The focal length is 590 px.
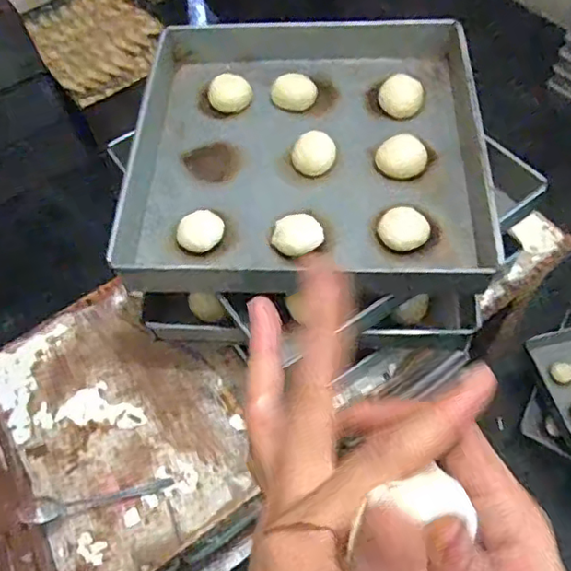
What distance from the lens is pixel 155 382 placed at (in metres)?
0.82

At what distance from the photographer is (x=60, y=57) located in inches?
91.49

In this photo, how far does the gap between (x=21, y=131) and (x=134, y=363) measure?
146.5 cm

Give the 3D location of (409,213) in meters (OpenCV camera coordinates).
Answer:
(0.145, -0.085, 0.694)

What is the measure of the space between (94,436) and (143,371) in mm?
107

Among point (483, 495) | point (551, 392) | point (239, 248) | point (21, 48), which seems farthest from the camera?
point (21, 48)

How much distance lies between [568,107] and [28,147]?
1.93 meters

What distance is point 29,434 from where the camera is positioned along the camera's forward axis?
0.80 meters

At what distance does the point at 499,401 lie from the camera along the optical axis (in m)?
1.58

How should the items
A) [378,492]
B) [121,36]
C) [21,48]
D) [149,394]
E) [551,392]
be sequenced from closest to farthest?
1. [378,492]
2. [149,394]
3. [551,392]
4. [21,48]
5. [121,36]

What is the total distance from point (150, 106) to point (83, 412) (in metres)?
0.42

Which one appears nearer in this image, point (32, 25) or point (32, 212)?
point (32, 212)

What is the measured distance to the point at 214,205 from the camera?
74.5 cm

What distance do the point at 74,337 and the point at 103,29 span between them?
1.96 m

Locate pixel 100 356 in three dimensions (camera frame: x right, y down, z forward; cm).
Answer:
(-26.5, 10.3, 85.4)

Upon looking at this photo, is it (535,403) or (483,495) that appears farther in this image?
(535,403)

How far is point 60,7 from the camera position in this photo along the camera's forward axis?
2543 mm

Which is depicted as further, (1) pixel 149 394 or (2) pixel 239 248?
(1) pixel 149 394

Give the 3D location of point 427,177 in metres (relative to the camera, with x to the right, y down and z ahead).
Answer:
(0.178, -0.135, 0.743)

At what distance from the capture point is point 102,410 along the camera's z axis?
81.5 centimetres

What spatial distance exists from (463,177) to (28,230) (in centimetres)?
166.1

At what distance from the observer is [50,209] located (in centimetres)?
203.4

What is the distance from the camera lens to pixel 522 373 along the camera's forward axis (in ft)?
5.08
